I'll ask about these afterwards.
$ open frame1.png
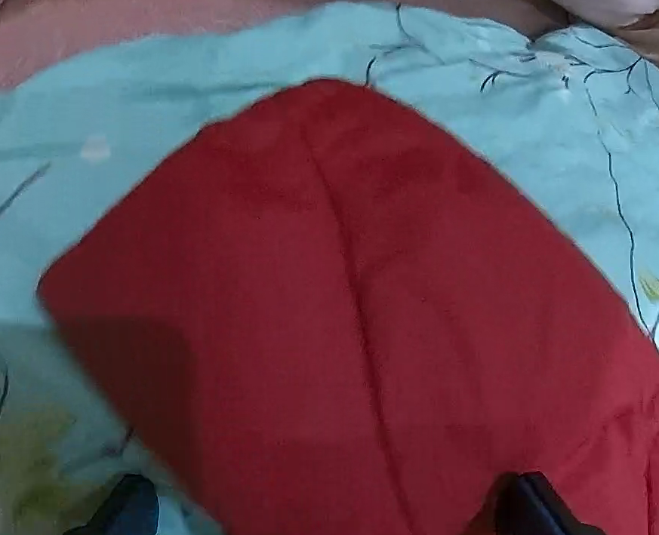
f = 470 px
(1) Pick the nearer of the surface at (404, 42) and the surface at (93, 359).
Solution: The surface at (93, 359).
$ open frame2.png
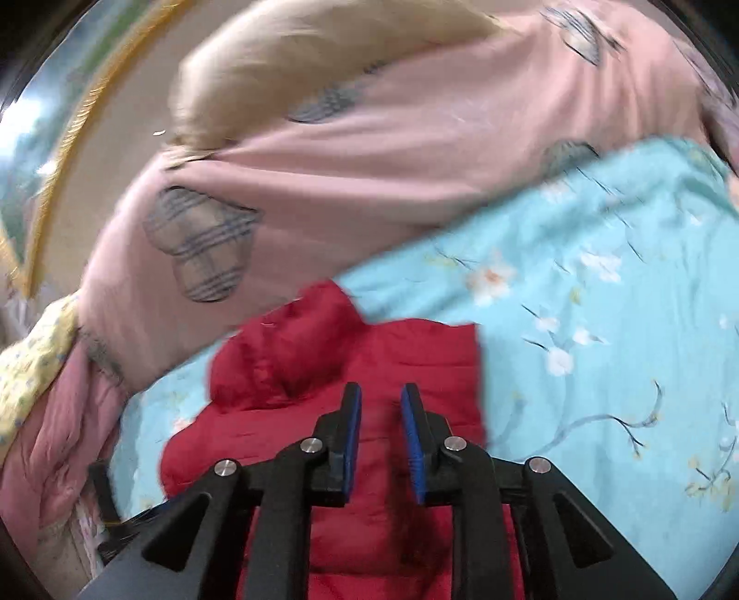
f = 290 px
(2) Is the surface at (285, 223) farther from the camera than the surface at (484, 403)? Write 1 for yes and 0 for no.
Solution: 1
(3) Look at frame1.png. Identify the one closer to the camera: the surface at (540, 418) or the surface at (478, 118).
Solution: The surface at (540, 418).
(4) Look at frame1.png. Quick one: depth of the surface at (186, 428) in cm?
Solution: Approximately 10.2cm.
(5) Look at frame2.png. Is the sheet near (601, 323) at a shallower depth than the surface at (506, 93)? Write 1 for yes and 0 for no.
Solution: 1
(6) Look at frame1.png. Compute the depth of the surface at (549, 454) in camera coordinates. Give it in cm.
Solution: Approximately 11.5cm.
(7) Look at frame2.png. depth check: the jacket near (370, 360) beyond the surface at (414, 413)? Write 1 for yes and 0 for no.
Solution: 1
